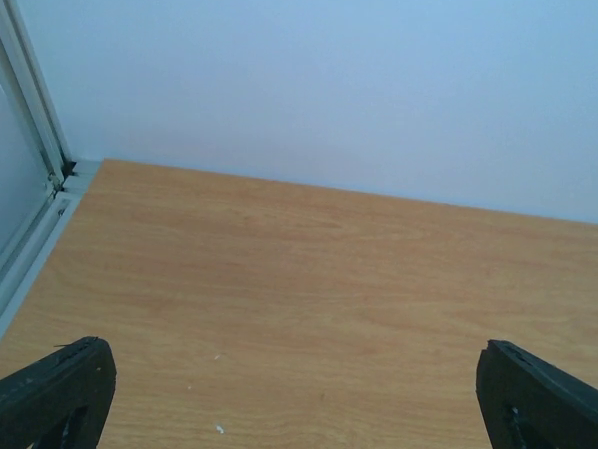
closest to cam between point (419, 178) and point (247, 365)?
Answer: Point (247, 365).
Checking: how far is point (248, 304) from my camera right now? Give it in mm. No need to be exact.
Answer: 395 mm.
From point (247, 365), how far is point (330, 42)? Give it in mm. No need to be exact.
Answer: 325 mm.
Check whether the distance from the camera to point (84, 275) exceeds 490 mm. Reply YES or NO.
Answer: NO.
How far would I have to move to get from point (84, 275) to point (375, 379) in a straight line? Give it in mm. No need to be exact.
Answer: 302 mm.
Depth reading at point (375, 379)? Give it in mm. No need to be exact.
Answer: 365 mm.
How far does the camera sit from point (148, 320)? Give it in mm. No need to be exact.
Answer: 367 mm.
